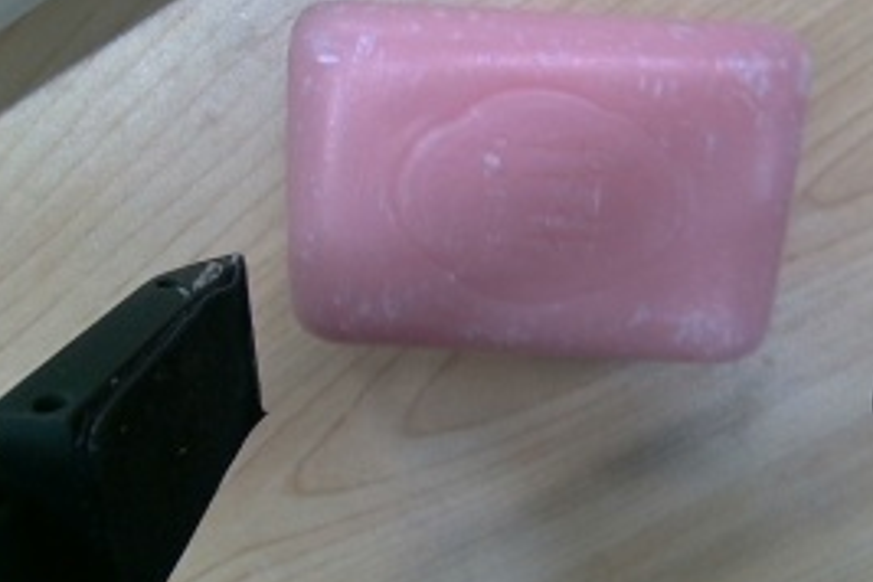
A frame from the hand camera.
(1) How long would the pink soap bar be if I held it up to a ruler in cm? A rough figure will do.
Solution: It's 7 centimetres long.
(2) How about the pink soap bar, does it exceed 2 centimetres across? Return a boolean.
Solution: True
